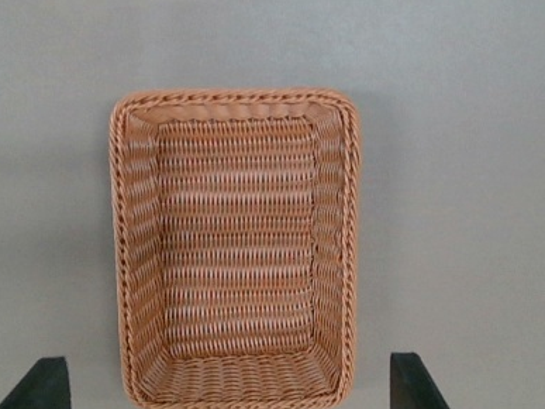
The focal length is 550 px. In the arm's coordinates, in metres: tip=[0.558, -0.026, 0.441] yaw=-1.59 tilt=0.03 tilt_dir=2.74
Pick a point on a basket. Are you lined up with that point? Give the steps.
Basket: pixel (237, 181)
Spot straight below the gripper: (257, 164)
Offset right in the image ≈ -0.022 m
Offset up in the image ≈ -0.018 m
Image right, in the arm's axes = (cos(yaw), sin(yaw)) = (cos(-1.59), sin(-1.59)) = (-0.019, -1.000)
Image up, in the arm's axes = (-sin(yaw), cos(yaw)) = (1.000, -0.019)
Move = offset right × image right + offset up × image up = -0.022 × (-0.019, -1.000) + (-0.018) × (1.000, -0.019) = (-0.018, 0.022) m
New position = tip + move = (0.558, -0.026) + (-0.018, 0.022) = (0.540, -0.004) m
Distance to move = √((-0.018)² + 0.022²) = 0.028 m
Lined up (within 0.02 m)? 0.028 ≥ 0.02, so no
